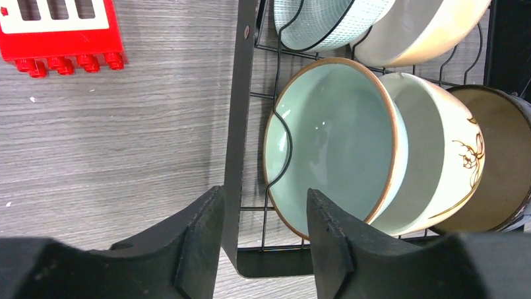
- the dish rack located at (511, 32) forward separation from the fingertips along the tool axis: 20 centimetres.
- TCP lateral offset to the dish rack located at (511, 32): 25 centimetres to the right.
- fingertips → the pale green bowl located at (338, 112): 9 centimetres.
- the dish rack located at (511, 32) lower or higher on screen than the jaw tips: Higher.
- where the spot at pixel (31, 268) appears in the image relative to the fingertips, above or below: Below.
